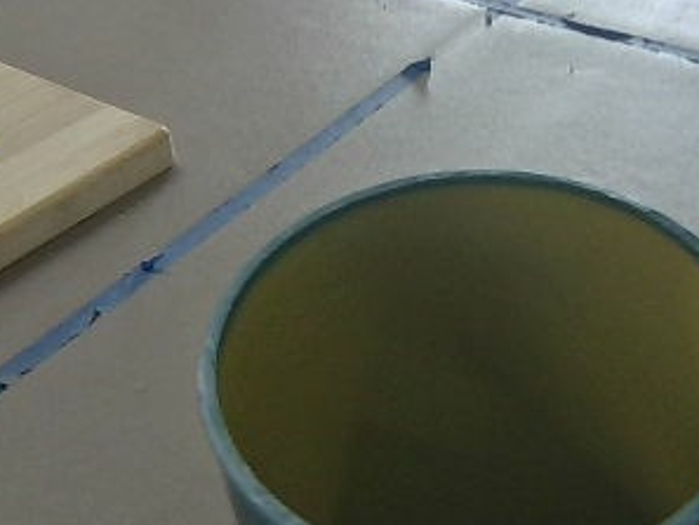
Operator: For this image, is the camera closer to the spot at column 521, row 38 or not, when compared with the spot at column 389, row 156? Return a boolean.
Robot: False
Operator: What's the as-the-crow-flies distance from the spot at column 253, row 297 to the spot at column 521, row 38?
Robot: Roughly 42.0 centimeters.
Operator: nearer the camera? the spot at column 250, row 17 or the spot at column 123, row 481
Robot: The spot at column 123, row 481.
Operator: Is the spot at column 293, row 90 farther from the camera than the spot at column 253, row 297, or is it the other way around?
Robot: The spot at column 293, row 90.
